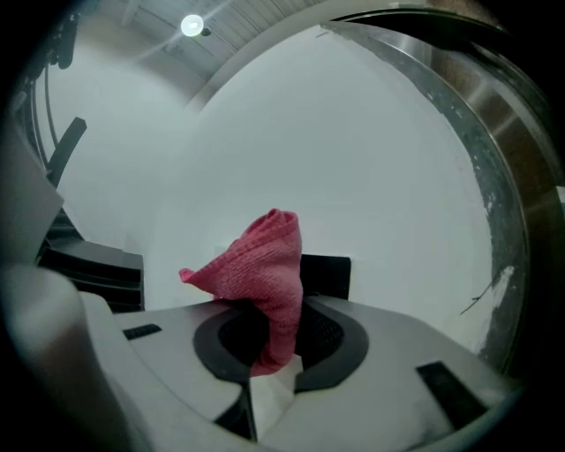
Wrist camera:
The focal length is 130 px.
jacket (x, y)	Jacket not visible.
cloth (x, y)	[260, 274]
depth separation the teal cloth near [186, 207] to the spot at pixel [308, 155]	No teal cloth in view.
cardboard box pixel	Can't see any cardboard box.
